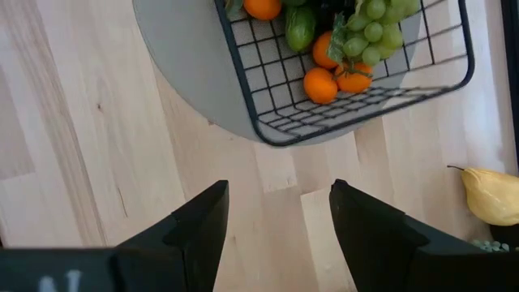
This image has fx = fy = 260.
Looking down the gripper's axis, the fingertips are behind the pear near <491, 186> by 23.0 cm.
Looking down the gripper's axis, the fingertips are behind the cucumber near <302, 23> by 22.7 cm.
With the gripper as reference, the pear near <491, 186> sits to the right.
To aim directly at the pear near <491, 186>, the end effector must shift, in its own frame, down.
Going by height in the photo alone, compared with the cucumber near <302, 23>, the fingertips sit lower.
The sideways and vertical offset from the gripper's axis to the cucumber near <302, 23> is 3.7 cm right and 8.2 cm up.
